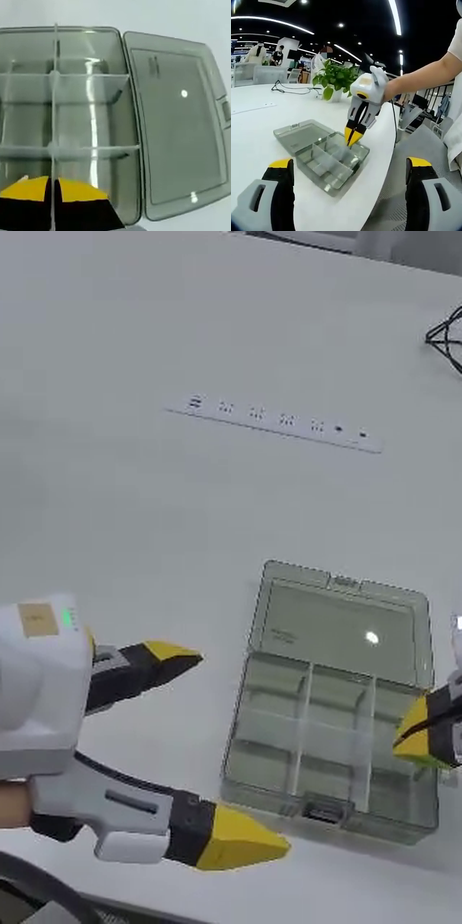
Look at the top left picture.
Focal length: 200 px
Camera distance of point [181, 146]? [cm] 17.3
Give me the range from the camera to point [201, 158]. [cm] 17.5
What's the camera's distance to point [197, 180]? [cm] 16.6
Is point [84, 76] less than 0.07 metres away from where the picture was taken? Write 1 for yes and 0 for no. 0
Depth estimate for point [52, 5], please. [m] 0.226
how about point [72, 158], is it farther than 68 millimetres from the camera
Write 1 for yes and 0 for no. 1
